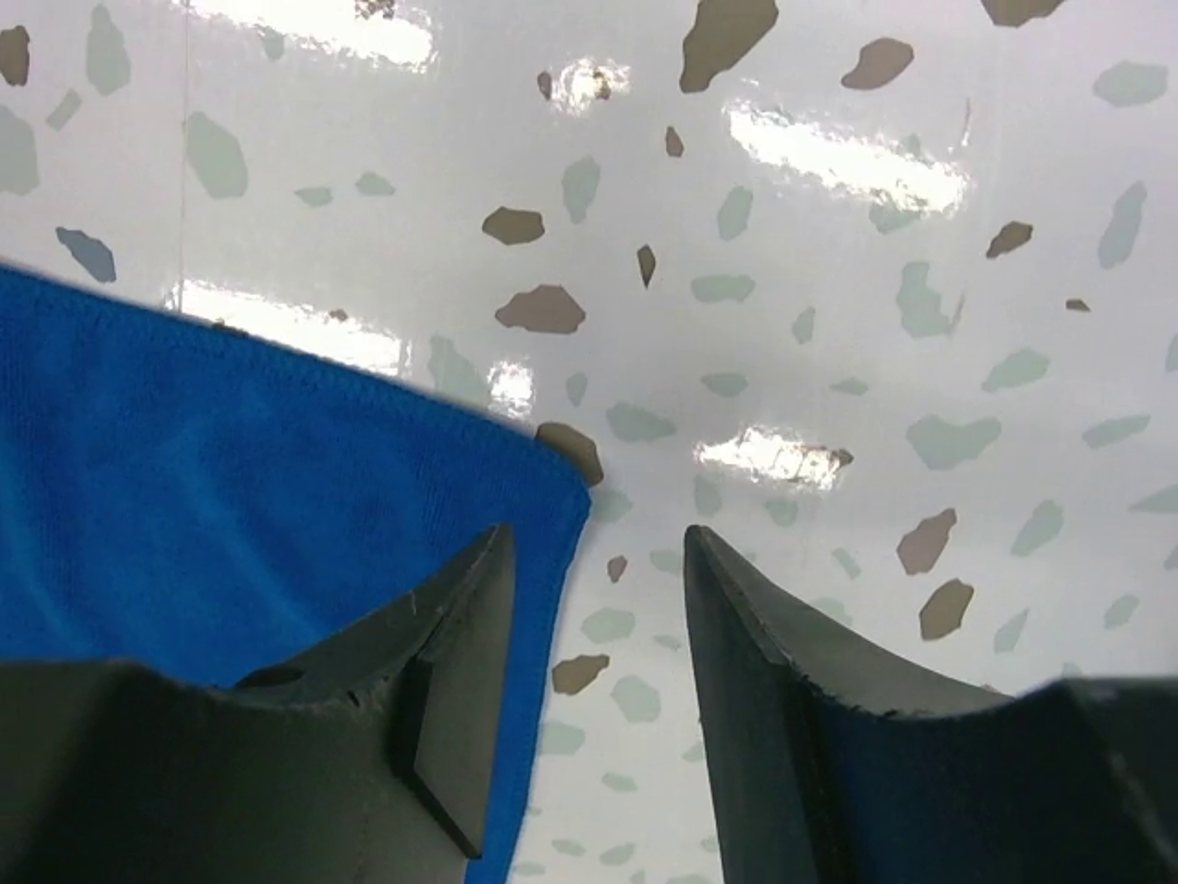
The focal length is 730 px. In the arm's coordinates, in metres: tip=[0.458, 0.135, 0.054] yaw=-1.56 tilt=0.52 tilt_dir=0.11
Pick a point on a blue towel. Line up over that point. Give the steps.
Blue towel: at (218, 496)
Spot straight below the gripper: (607, 466)
Error right in the picture: about -0.107 m
Error up in the picture: about -0.011 m
Picture right, in the arm's axes = (cos(yaw), sin(yaw)) = (cos(-1.56), sin(-1.56)) = (0.011, -1.000)
Picture up, in the arm's axes = (-sin(yaw), cos(yaw)) = (1.000, 0.011)
Move = error right * picture right + error up * picture up = -0.107 * (0.011, -1.000) + (-0.011) * (1.000, 0.011) = (-0.012, 0.107) m
New position = tip + move = (0.458, 0.135) + (-0.012, 0.107) = (0.446, 0.242) m
Length of the move = sqrt((-0.012)^2 + 0.107^2) = 0.108 m
Lined up before the move (within 0.02 m)? 0.108 >= 0.02, so no
